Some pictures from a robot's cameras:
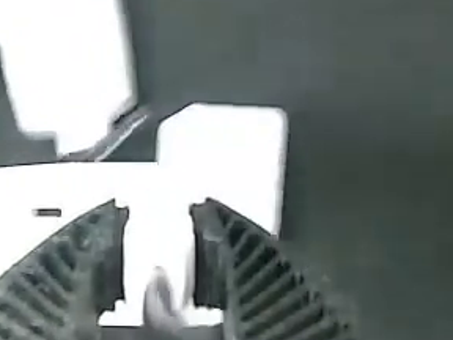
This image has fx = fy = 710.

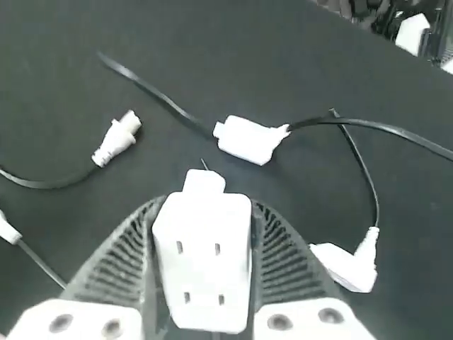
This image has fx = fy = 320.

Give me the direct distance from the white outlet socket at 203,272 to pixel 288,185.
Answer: 202 millimeters.
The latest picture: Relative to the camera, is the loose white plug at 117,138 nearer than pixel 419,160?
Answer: Yep.
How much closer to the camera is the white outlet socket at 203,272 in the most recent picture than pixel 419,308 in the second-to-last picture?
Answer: 93 millimeters.
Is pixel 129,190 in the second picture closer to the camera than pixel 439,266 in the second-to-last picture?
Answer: Nope.
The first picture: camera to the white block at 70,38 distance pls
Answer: 205 millimeters.
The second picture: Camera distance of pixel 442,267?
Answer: 306 millimeters.
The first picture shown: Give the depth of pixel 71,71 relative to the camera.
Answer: 207 millimeters.
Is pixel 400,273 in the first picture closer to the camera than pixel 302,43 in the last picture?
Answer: Yep.
